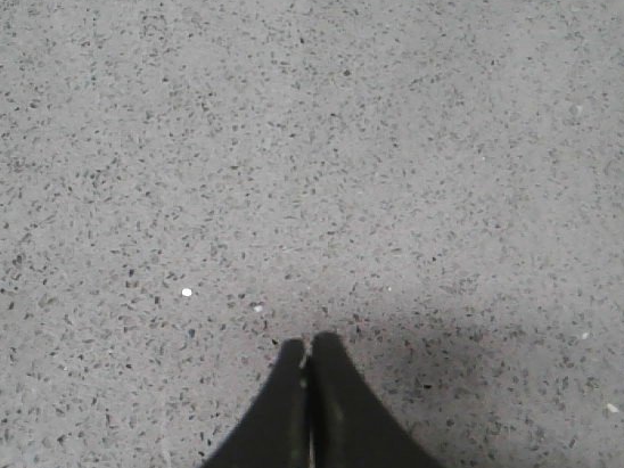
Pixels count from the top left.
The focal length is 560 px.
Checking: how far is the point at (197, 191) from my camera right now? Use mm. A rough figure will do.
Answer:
~229 mm
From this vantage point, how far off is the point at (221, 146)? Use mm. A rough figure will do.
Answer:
~238 mm
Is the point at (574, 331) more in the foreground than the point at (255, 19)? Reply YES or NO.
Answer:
YES
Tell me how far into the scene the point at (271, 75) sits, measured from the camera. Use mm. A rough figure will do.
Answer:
~254 mm
